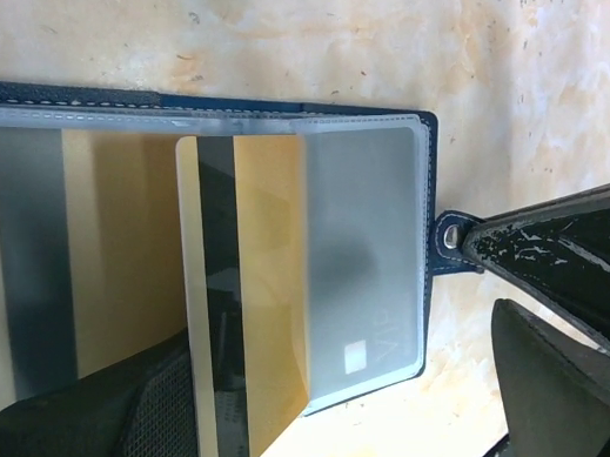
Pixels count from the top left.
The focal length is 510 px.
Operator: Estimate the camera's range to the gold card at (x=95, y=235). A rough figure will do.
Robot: Approximately 0.12 metres.
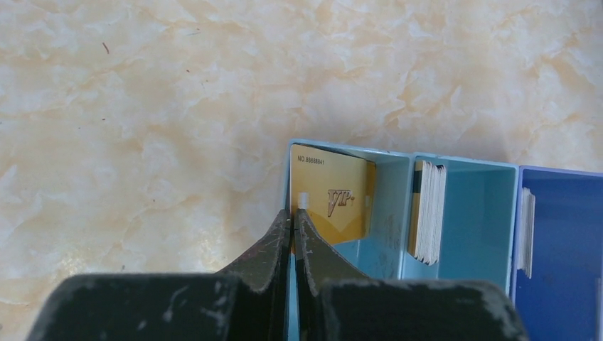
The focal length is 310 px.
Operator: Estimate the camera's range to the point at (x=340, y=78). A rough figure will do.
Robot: Approximately 0.25 metres.
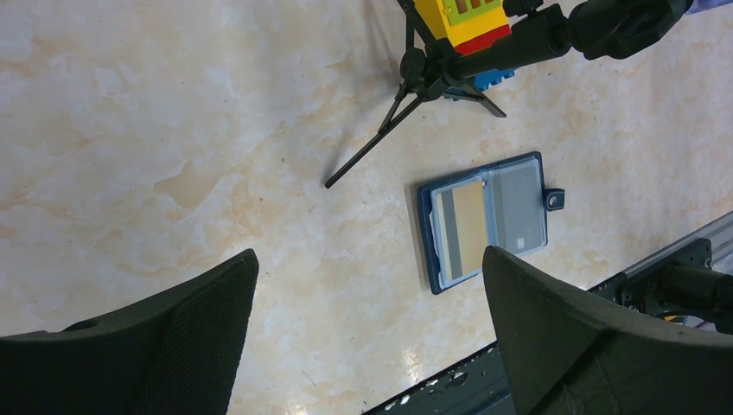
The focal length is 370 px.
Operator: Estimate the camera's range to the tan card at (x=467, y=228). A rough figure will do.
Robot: Approximately 0.35 metres.
